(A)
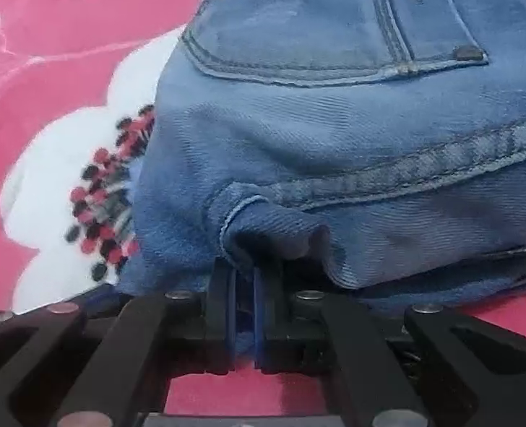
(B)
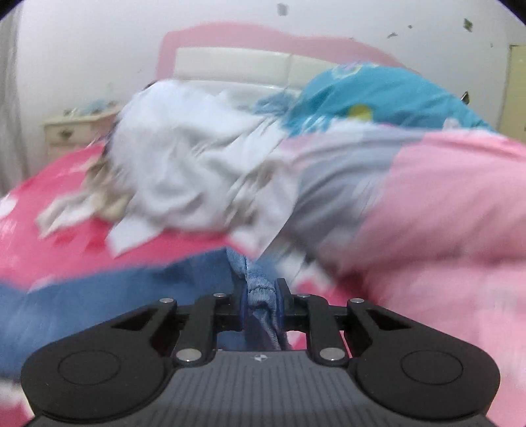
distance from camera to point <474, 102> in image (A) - 15 cm.
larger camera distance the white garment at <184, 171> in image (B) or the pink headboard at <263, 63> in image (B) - The pink headboard.
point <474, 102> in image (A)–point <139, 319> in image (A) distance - 12 cm.
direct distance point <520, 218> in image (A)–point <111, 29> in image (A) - 34 cm.
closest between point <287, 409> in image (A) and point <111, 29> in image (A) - Point <287, 409> in image (A).
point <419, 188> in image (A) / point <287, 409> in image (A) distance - 10 cm.
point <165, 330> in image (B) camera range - 7 cm.
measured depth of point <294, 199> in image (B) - 34 cm.
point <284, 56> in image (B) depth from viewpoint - 99 cm.
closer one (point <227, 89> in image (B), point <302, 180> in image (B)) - Point <302, 180> in image (B).
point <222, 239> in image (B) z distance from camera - 43 cm.
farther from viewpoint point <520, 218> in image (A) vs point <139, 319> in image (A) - Point <520, 218> in image (A).
